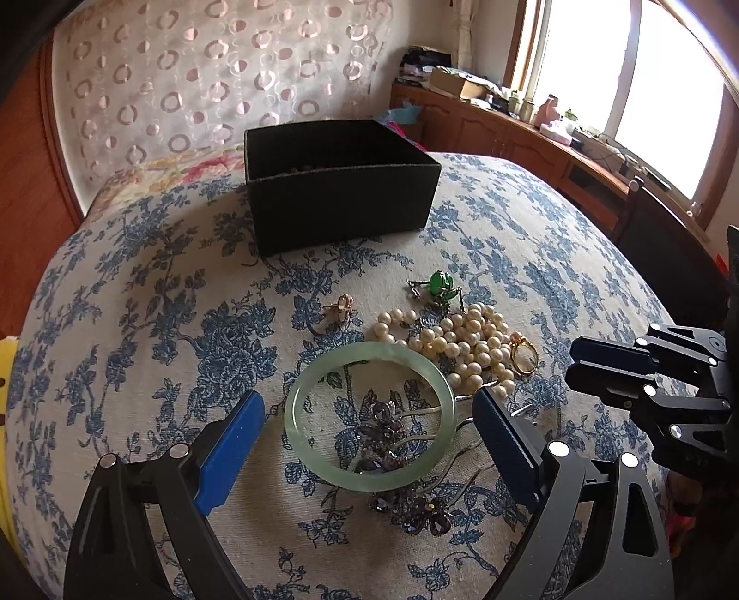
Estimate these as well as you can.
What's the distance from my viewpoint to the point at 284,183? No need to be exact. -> Somewhere near 143 mm.
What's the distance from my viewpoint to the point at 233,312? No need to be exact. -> Somewhere near 150 mm.
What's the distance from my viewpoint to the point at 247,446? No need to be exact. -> Somewhere near 91 mm.
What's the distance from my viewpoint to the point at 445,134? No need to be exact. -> Somewhere near 1480 mm.
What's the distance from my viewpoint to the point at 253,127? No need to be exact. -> Somewhere near 1541 mm.
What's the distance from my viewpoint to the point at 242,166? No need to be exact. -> Somewhere near 903 mm.
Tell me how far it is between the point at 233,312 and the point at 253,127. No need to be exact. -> About 2032 mm apart.
